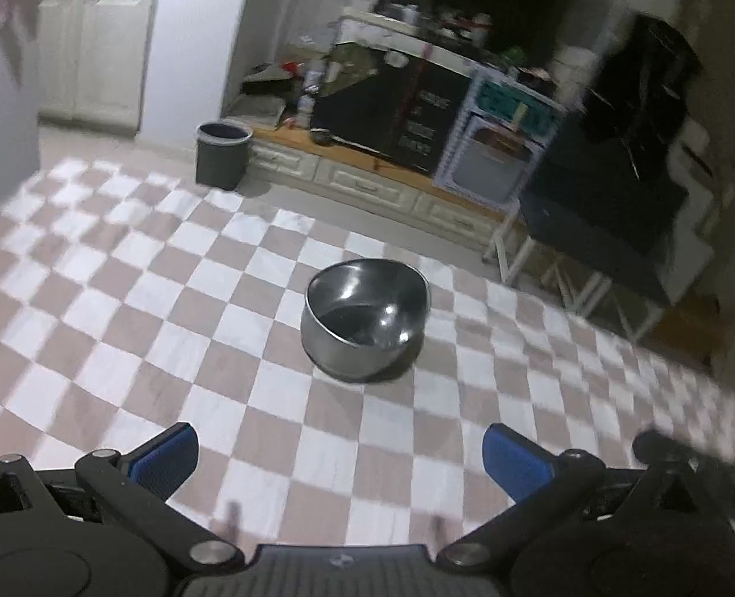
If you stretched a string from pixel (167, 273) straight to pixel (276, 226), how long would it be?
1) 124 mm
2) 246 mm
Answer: 1
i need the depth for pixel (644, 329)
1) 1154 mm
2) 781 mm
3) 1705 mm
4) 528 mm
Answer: 3
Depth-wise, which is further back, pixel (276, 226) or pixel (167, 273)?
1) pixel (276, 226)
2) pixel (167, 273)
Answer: 1
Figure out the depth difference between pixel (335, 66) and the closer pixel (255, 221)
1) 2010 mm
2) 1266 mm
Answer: 2
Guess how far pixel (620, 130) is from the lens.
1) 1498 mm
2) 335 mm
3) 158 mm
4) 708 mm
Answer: 1
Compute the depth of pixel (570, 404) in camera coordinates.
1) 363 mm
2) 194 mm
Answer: 1
